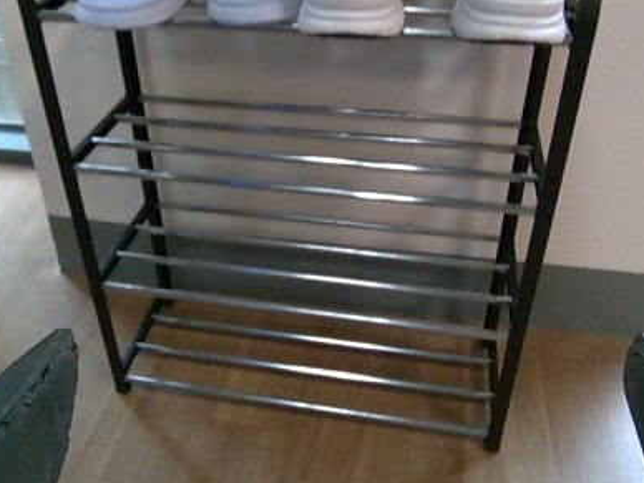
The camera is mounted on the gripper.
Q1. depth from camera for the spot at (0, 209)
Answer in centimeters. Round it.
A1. That's 127 cm.

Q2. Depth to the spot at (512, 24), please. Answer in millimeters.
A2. 516 mm from the camera.

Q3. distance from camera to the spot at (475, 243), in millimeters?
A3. The depth is 941 mm.

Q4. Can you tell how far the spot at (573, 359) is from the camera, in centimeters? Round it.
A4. Maybe 98 cm.

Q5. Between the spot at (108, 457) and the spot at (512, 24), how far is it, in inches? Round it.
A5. 27 in or so.

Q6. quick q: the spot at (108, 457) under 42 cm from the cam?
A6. No

